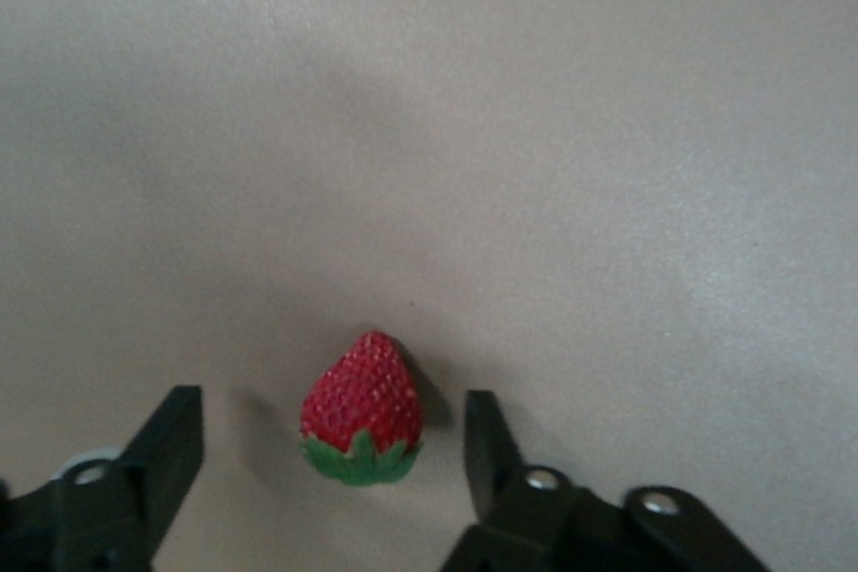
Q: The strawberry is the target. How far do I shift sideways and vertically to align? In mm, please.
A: 8 millimeters right, 17 millimeters up.
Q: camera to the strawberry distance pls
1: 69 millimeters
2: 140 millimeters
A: 2
